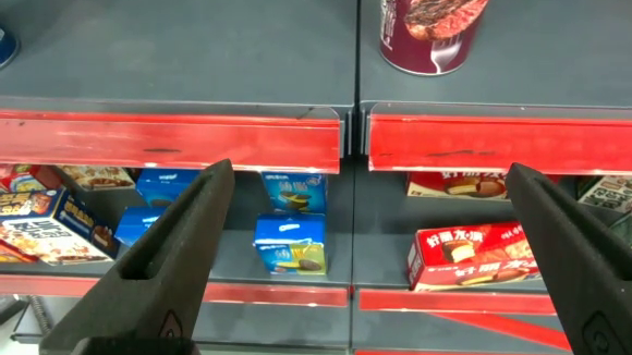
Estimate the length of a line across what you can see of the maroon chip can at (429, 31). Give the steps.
Real span ≈ 6.2 cm
Endpoints: (380, 31), (474, 31)
Span in pixels = 474 - 380 = 94 px
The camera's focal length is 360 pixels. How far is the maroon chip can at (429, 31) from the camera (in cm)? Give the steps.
Depth = focal length · real span / span in pixels = 360 · 6.2 / 94 = 23.7 cm
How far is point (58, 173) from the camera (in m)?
0.62
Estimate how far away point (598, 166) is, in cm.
24.9
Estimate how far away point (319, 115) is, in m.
0.24
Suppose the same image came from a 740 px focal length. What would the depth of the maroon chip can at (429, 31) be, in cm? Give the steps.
Depth = focal length · real span / span in pixels = 740 · 6.2 / 94 = 48.8 cm
